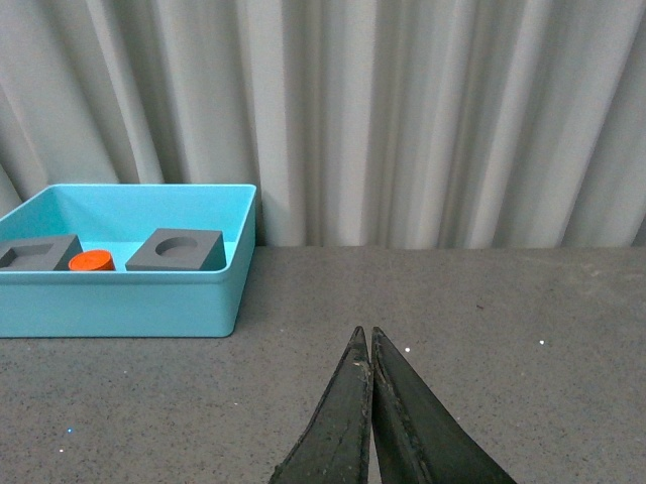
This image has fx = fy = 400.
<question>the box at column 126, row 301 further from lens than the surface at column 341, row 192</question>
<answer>No.</answer>
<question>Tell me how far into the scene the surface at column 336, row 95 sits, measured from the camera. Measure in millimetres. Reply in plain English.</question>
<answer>The range from the camera to the surface at column 336, row 95 is 565 millimetres.</answer>
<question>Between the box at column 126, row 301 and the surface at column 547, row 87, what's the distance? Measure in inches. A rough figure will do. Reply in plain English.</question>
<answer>From the box at column 126, row 301 to the surface at column 547, row 87 it is 24 inches.</answer>
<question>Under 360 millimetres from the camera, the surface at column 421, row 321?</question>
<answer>No.</answer>
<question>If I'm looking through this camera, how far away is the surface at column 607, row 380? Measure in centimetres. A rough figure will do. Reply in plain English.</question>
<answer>The estimated depth of the surface at column 607, row 380 from the camera is 42 centimetres.</answer>
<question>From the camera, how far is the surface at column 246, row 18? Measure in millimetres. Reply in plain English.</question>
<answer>The estimated depth of the surface at column 246, row 18 from the camera is 516 millimetres.</answer>
